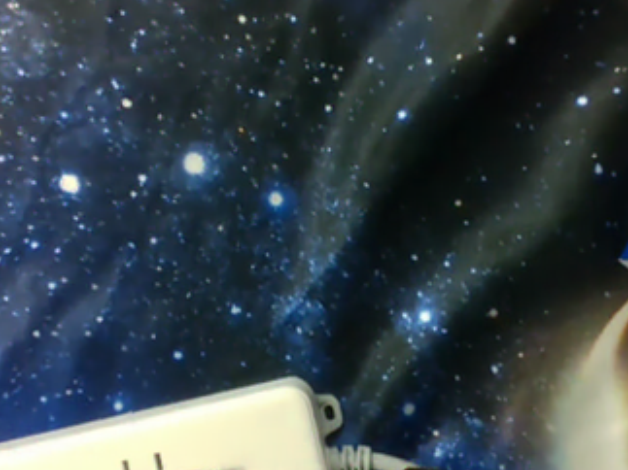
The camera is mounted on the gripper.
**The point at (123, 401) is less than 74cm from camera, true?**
Yep.

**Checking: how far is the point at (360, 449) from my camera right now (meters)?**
0.346m from the camera.

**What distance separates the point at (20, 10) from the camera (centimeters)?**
35.9cm from the camera.

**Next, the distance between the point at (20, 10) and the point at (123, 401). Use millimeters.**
Estimated: 164mm.

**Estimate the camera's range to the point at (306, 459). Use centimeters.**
The point at (306, 459) sits about 33.0cm away.

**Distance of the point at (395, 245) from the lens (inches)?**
Its depth is about 13.9in.

